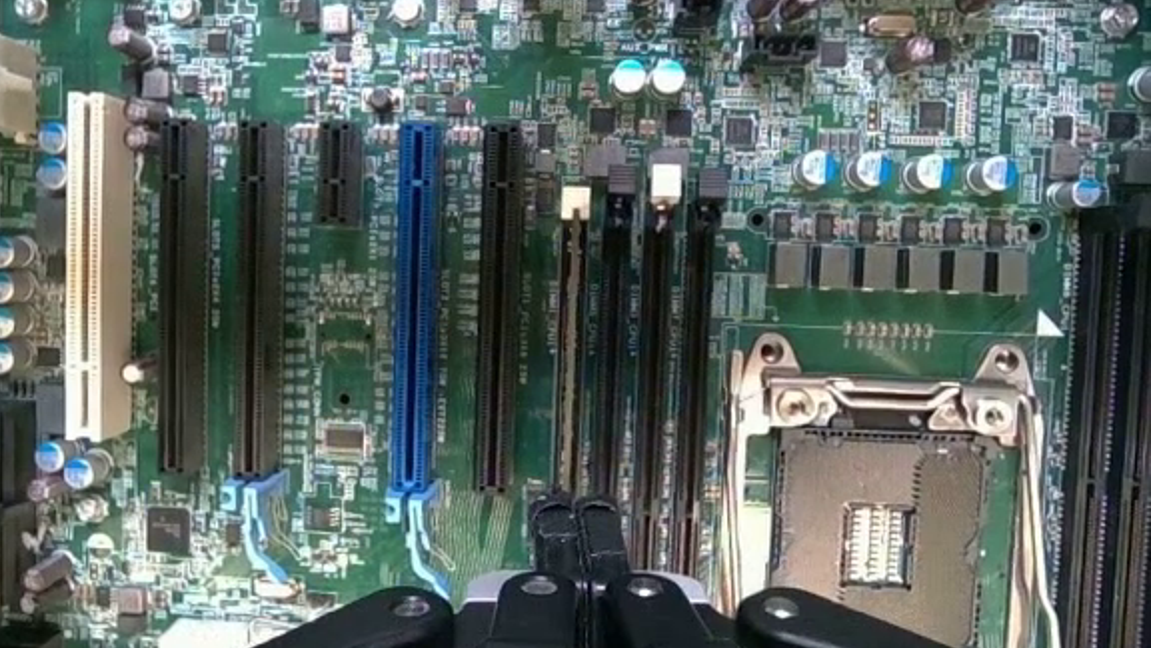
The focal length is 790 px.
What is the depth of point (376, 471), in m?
0.204
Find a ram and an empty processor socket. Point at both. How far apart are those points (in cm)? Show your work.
Ram: at (572, 353), depth: about 19.6 cm
Empty processor socket: at (872, 513), depth: about 19.2 cm
Offset across the image: about 8.4 cm
Depth offset = 19.6 - 19.2 = 0.4 cm
Distance = sqrt(offset across the image^2 + depth offset^2) = sqrt(8.4^2 + 0.4^2) = 8.4 cm
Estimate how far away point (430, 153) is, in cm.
18.9
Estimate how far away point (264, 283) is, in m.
0.198
